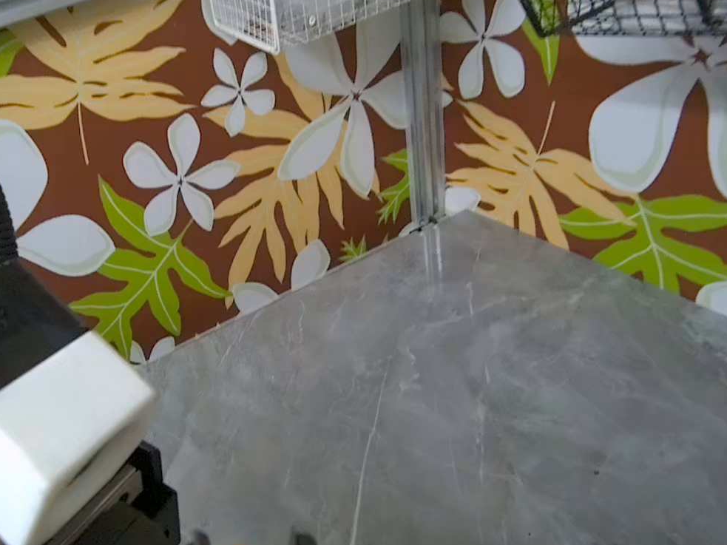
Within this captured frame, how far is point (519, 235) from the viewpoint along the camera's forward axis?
738 mm

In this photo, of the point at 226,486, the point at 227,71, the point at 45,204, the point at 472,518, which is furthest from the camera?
the point at 227,71

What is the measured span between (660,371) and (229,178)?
1.598ft

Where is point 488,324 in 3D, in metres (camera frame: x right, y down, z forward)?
(0.126, 0.054, 0.597)

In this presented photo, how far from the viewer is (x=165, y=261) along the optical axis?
626mm

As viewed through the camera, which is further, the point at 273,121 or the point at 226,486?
the point at 273,121

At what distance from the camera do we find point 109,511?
0.138 m

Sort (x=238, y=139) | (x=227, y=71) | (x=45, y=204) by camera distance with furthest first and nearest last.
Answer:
(x=238, y=139) → (x=227, y=71) → (x=45, y=204)

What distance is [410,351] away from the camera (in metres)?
0.572

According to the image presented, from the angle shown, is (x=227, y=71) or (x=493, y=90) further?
(x=493, y=90)

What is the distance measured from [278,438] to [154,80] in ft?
1.305

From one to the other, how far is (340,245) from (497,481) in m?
0.435

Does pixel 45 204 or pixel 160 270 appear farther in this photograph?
pixel 160 270

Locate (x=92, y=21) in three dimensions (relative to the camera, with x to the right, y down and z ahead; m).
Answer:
(-0.283, -0.249, 0.479)

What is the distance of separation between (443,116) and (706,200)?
33.1 cm

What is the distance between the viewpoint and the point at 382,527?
41.0cm

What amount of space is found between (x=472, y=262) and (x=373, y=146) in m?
0.213

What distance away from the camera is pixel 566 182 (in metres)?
0.664

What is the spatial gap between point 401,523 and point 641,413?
22.2cm

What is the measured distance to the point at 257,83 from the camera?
62.2cm

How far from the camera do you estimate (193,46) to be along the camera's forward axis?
21.83 inches

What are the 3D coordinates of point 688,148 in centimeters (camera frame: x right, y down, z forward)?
(28.0, -10.4, 55.0)

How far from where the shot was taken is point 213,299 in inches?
27.33
